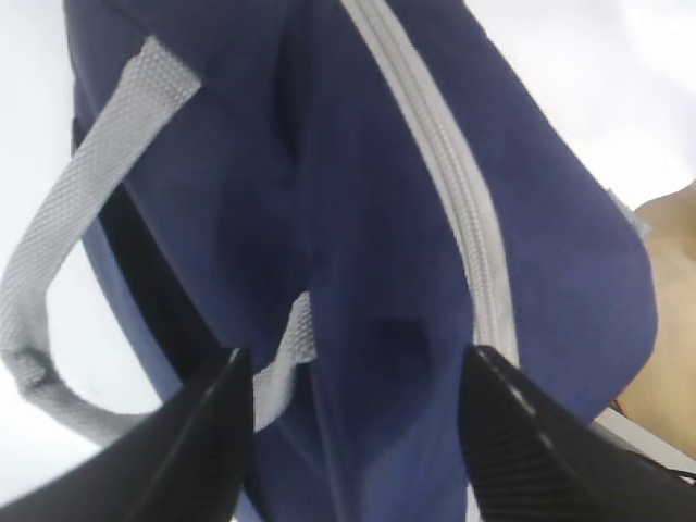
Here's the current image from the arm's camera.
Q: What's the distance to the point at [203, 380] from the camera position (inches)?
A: Depth: 3.8 inches.
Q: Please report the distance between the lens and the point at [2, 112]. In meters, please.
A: The depth is 0.314 meters.
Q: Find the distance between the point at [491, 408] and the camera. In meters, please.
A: The point at [491, 408] sits about 0.099 meters away.
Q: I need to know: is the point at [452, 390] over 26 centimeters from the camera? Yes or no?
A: no
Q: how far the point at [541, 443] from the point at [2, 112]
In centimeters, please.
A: I get 34.5 centimeters.
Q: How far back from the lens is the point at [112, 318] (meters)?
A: The point at [112, 318] sits about 0.336 meters away.
